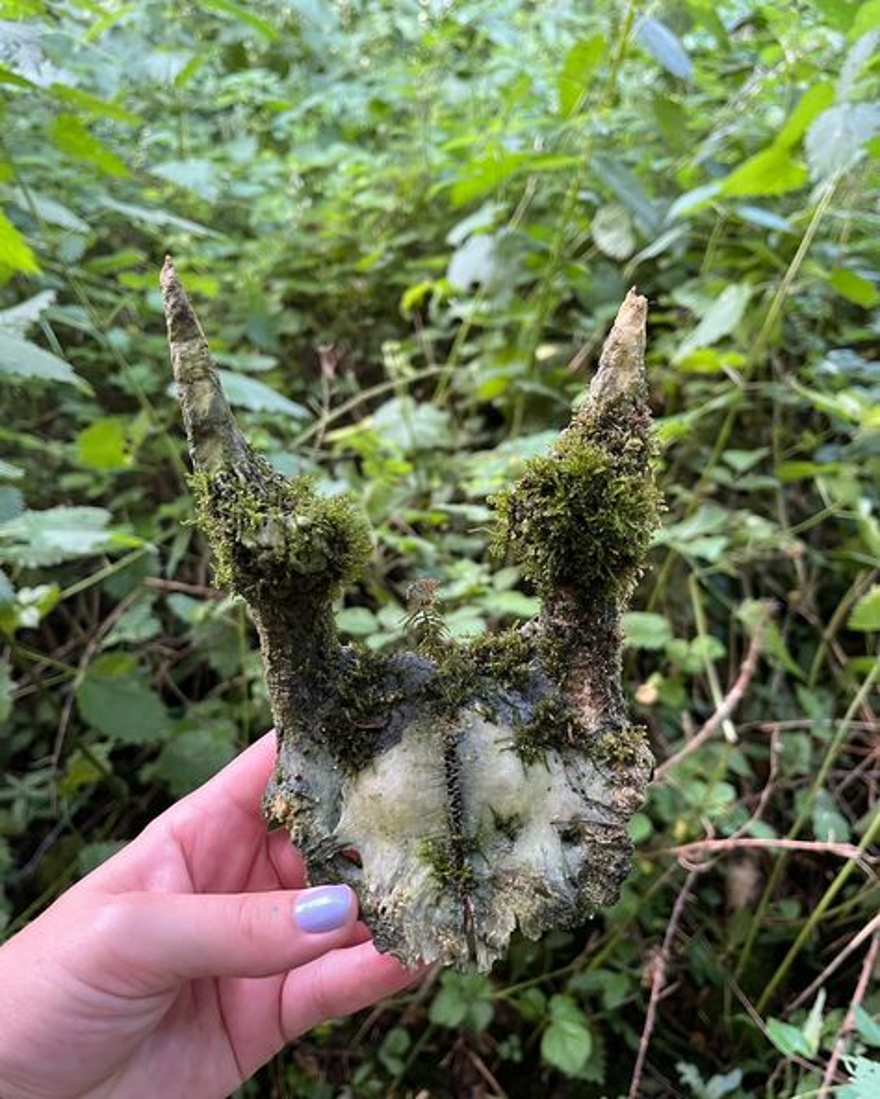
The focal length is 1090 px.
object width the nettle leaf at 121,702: 46 mm.
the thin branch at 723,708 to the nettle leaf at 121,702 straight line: 271 mm.
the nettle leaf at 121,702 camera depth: 503 mm.
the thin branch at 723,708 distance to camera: 457 mm.
